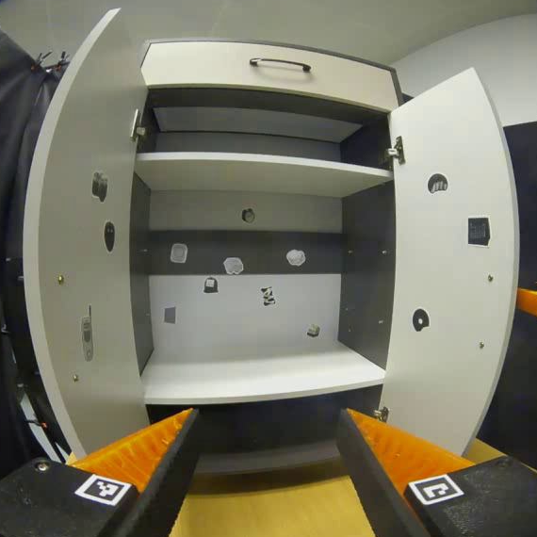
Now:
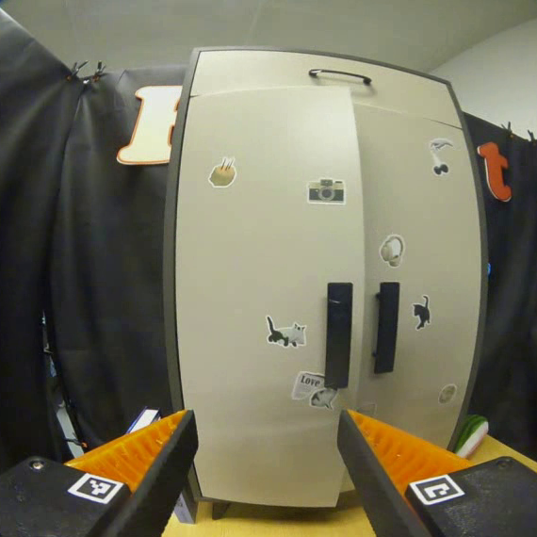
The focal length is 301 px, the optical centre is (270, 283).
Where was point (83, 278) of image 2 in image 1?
hidden
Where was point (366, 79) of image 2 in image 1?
[306, 67]
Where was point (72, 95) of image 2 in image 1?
[33, 84]
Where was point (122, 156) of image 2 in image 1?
hidden
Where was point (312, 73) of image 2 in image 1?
[252, 62]
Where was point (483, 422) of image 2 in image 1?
hidden
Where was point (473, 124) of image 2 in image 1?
hidden
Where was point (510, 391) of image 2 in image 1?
hidden
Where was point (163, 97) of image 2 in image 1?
hidden
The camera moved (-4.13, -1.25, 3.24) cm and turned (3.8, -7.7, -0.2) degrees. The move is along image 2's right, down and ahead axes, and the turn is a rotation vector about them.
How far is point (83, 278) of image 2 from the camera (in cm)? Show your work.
In image 1: hidden, so can't triangulate
Estimated depth ≈ 69.6 cm
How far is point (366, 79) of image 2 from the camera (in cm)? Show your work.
In image 1: (306, 67)
Lens distortion: too large to triangulate
Estimated depth ≈ 39.8 cm
